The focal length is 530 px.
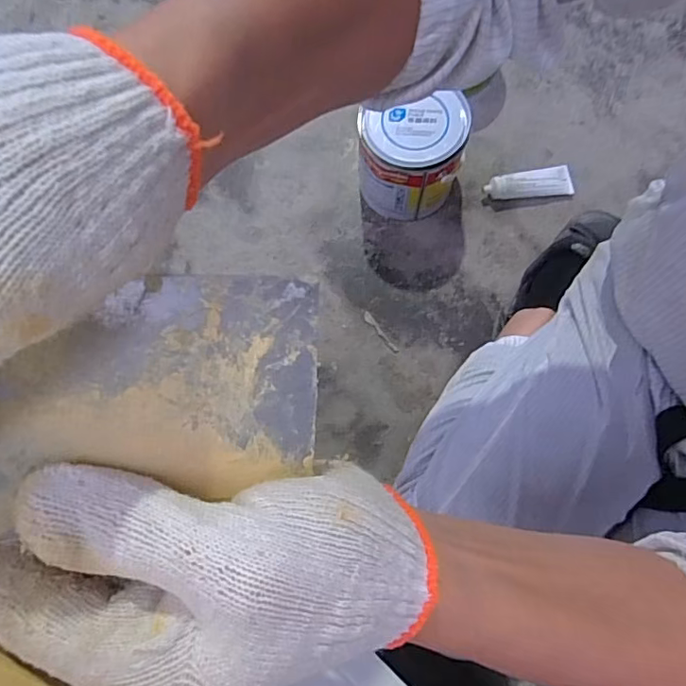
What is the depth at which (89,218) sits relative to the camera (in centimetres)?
11.6

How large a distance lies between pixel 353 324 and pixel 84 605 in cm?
71.5

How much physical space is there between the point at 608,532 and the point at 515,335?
22.4 centimetres

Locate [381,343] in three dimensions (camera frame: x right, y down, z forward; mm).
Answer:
(61, 1, 840)

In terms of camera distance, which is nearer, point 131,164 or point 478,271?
point 131,164

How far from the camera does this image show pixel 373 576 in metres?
0.160

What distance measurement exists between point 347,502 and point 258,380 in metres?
0.048

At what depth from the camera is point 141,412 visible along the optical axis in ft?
0.520

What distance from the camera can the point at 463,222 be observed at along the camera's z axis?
0.883m

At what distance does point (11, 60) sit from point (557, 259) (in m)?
0.655

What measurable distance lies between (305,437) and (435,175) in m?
0.650

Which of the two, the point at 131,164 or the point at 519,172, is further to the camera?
the point at 519,172

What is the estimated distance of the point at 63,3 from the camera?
3.289ft

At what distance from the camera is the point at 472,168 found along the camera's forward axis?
2.938 ft

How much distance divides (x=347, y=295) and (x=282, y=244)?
0.140m

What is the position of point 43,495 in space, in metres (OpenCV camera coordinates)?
(-0.080, 0.041, 0.142)

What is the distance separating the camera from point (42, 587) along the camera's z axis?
14.5 cm

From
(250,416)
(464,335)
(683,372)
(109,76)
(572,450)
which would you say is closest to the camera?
(109,76)

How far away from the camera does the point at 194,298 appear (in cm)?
15.8

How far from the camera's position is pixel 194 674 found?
14.6 centimetres

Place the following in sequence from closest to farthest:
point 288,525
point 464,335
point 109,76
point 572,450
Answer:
point 109,76 → point 288,525 → point 572,450 → point 464,335

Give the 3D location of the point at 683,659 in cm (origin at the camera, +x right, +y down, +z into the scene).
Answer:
(15.2, 14.1, 23.6)

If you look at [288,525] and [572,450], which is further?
[572,450]
